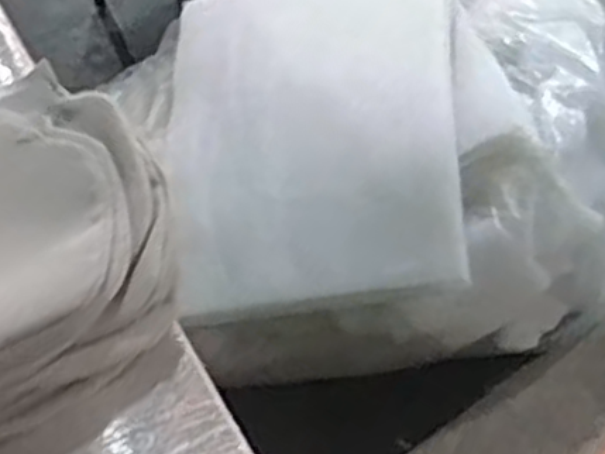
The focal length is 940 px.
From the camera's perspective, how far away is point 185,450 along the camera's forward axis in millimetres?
720

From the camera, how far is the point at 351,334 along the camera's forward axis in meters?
1.347

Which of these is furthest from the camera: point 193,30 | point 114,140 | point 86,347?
point 193,30

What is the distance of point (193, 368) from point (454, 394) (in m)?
0.791

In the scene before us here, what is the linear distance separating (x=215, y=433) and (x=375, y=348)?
681 mm

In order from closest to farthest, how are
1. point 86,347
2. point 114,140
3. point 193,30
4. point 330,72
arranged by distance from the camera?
point 86,347 < point 114,140 < point 330,72 < point 193,30

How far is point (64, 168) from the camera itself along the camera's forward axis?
767 millimetres

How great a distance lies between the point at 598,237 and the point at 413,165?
367 mm

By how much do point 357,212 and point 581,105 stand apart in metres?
0.406

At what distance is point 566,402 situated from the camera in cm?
148.0

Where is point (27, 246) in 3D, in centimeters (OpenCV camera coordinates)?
(-19.9, 1.3, 71.3)

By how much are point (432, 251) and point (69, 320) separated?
558 millimetres

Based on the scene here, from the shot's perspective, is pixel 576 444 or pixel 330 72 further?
pixel 576 444

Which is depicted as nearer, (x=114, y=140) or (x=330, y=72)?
(x=114, y=140)

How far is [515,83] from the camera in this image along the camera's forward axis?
4.376 feet

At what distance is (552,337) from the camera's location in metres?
1.493

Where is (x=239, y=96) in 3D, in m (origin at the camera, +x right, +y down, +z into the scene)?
(-0.086, -0.182, 1.312)

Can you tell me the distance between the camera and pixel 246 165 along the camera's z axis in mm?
1264

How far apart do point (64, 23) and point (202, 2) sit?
0.717m

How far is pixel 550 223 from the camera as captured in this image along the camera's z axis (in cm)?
131.3

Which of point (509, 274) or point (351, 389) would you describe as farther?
point (351, 389)

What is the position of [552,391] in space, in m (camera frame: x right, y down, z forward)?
(0.397, 0.259, 1.482)

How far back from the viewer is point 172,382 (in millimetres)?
754
